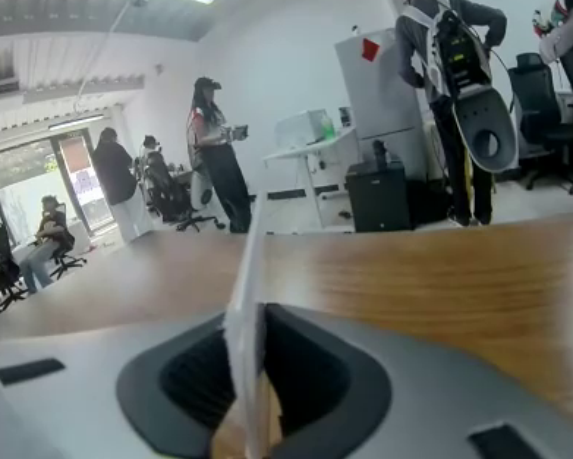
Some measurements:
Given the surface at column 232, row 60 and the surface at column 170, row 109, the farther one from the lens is the surface at column 170, row 109.
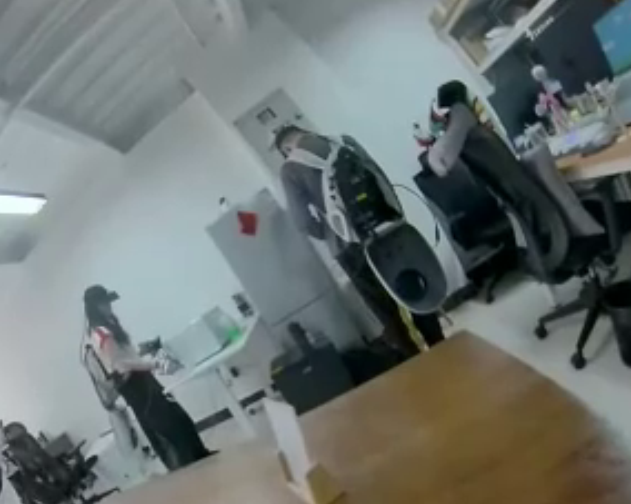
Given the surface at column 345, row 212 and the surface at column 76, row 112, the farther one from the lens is the surface at column 76, row 112.
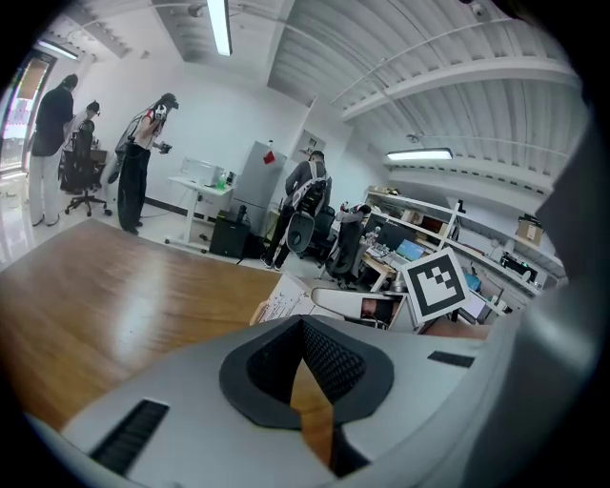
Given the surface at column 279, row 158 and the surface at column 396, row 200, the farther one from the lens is the surface at column 396, row 200.
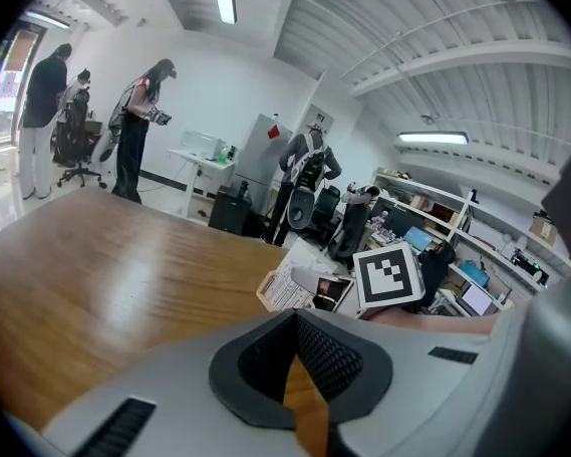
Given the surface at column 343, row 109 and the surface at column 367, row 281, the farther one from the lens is the surface at column 343, row 109.
